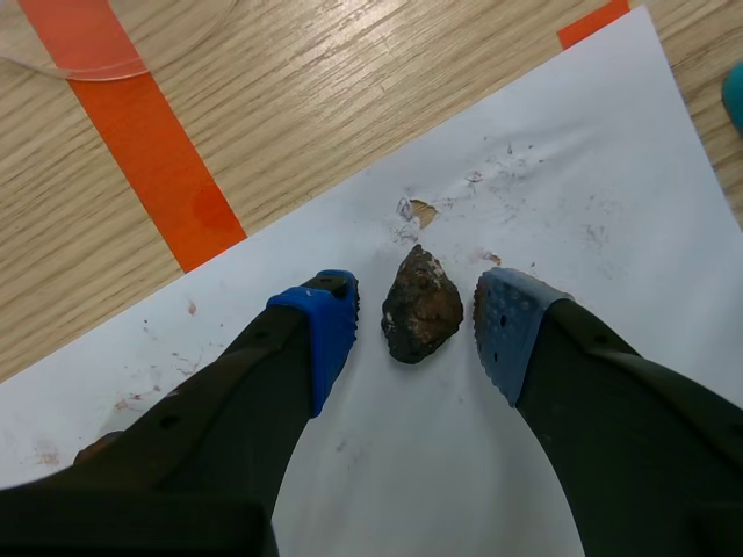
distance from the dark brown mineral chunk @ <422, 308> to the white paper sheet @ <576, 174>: 5.6 centimeters
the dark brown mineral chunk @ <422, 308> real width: 2.1 centimeters
